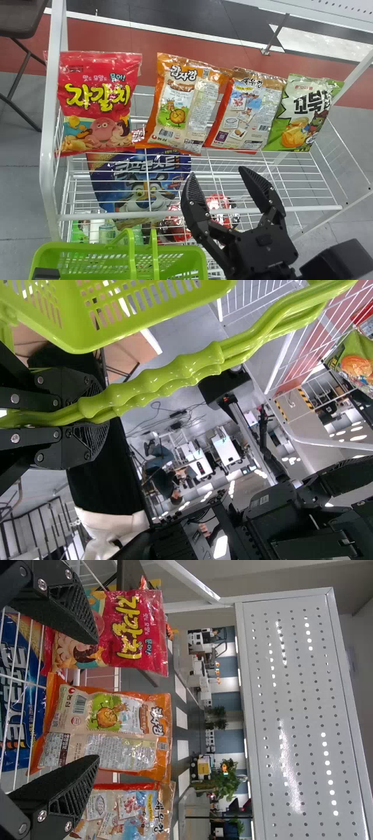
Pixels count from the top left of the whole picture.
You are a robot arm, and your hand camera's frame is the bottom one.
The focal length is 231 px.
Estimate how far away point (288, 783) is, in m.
0.384
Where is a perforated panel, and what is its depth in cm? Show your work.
Pixel: (303, 717)
Edges: (246, 723), (356, 713)
Apparent span = √((356 − 246)² + (723 − 713)²) = 110 px
Real span ≈ 18.8 cm
Distance from the camera = focal length × real span / apparent span = 231 × 18.8 / 110 = 39.5 cm
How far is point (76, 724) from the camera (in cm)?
36.7
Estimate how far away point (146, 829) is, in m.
0.381
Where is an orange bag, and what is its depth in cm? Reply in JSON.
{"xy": [105, 726], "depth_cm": 38.1}
